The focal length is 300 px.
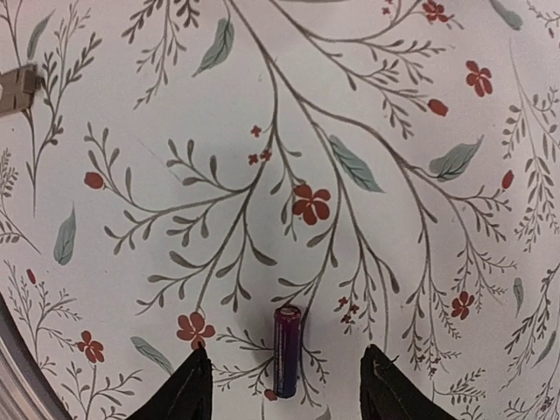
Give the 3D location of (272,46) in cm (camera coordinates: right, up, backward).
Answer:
(-0.3, 6.2, -10.4)

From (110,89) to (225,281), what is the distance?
0.094m

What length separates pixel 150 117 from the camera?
0.351ft

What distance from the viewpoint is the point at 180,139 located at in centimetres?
10.8

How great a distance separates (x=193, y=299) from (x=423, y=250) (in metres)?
0.098

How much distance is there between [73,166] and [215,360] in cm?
10.7

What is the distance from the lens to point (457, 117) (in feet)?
0.352

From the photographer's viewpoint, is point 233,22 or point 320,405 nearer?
point 233,22

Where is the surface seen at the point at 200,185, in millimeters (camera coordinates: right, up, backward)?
(-31, 8, -111)

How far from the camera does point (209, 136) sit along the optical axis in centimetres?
10.8

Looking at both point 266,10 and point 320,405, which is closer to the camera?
point 266,10

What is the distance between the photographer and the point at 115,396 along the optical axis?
0.124m

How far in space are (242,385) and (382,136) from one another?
0.125m

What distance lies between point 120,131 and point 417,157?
0.121 m

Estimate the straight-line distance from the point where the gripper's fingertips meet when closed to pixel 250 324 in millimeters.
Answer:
28

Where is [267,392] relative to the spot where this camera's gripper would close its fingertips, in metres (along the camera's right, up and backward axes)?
(-0.008, -0.035, -0.029)

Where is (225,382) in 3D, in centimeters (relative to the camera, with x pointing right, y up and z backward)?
(-2.6, -8.2, -12.2)

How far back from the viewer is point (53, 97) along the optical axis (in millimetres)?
105

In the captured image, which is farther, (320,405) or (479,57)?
(320,405)

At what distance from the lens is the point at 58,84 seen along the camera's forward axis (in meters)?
0.104

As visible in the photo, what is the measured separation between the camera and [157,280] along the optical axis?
0.115 metres

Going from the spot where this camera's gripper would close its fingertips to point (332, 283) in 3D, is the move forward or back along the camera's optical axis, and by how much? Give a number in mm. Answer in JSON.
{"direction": "forward", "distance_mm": 22}

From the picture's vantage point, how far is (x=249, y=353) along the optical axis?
0.120m

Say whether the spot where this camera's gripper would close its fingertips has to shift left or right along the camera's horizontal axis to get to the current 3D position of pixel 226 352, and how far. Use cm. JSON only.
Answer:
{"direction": "left", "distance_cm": 2.6}

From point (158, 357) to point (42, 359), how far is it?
0.088 metres
